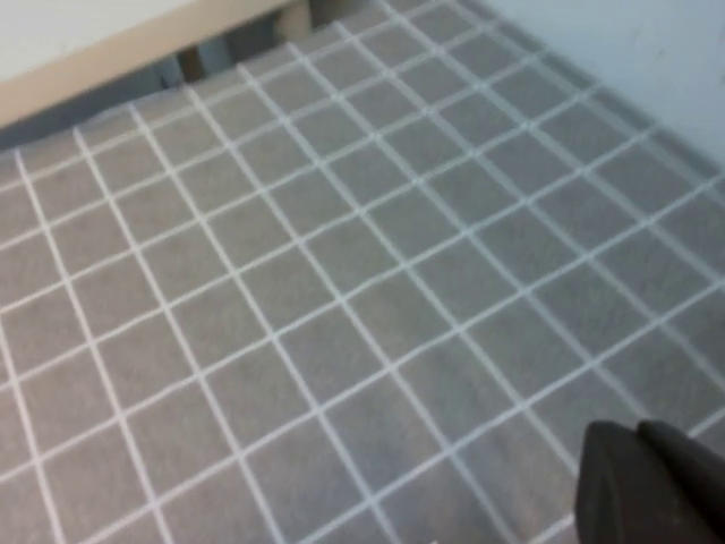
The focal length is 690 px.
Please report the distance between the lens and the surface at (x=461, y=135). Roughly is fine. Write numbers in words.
four hundred fifty-one millimetres
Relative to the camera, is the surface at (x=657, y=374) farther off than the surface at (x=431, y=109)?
no
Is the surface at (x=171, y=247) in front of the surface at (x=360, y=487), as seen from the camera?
no
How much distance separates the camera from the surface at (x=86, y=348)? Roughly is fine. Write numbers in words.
three hundred sixty-eight millimetres
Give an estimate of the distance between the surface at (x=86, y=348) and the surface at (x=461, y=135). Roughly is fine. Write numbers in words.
two hundred sixty-three millimetres
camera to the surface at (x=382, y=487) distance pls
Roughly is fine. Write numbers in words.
three hundred six millimetres
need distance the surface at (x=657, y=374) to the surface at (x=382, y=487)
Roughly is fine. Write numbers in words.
one hundred forty-three millimetres
